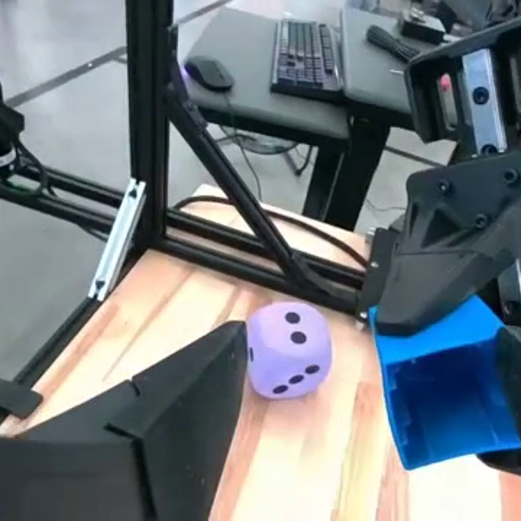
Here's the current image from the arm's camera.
Side of the purple die with respect to the end effector: left or right?
[1] right [2] left
=> 2
The purple die — how far ahead of the fingertips along the approach axis?
[1] 13in [2] 20in [3] 30in [4] 9in
=> 1
